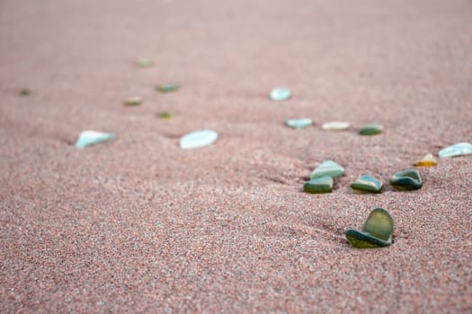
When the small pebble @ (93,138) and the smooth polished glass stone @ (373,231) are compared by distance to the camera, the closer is the smooth polished glass stone.
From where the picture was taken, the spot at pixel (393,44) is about 57.4 cm away.
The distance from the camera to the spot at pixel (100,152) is 43.2 cm.
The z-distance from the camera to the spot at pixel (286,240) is 32.9 cm.
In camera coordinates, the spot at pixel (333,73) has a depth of 53.2 cm.
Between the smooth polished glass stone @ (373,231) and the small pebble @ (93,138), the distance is 21.0 cm.
